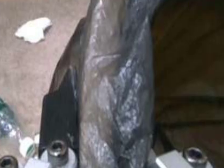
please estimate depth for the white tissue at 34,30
About 0.843 meters.

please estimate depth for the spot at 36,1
About 0.994 meters.

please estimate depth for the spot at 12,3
About 0.984 meters.

